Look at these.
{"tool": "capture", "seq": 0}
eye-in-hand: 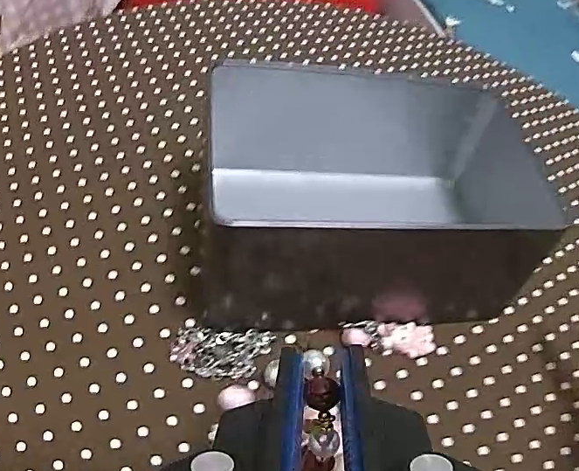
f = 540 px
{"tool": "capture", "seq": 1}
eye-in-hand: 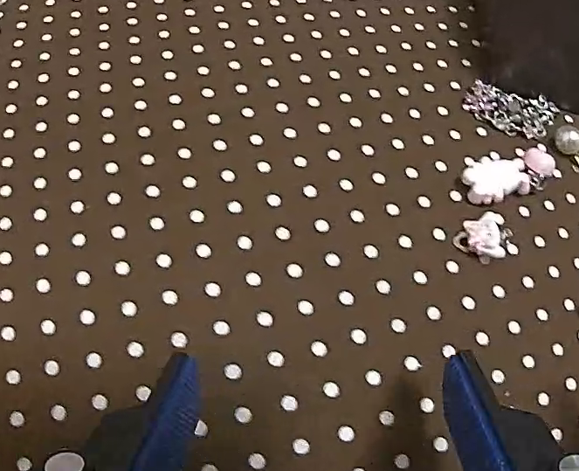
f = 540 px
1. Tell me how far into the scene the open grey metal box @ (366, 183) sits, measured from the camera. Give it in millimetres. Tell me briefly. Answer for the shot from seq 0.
Looks like 293 mm.
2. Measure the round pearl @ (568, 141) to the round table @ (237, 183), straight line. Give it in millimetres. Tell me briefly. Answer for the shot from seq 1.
Roughly 128 mm in a straight line.
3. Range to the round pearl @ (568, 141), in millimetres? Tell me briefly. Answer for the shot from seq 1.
I'd estimate 188 mm.
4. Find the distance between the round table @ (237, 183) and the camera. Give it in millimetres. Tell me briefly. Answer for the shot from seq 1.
It's roughly 169 mm from the lens.
